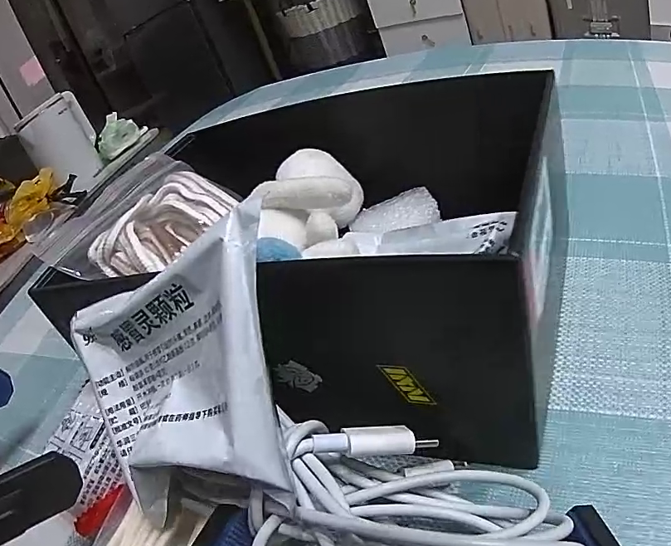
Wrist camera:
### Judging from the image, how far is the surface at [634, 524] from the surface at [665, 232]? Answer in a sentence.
From the surface at [634, 524] to the surface at [665, 232] it is 13.5 cm.

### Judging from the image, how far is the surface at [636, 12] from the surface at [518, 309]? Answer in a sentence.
From the surface at [636, 12] to the surface at [518, 309] it is 185.2 cm.

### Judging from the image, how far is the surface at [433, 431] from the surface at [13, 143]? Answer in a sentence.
From the surface at [433, 431] to the surface at [13, 143] it is 210.1 cm.

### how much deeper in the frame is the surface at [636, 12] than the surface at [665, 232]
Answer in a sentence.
The depth offset of the surface at [636, 12] relative to the surface at [665, 232] is 118.2 cm.

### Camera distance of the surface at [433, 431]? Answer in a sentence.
The camera is separated from the surface at [433, 431] by 13.3 cm.

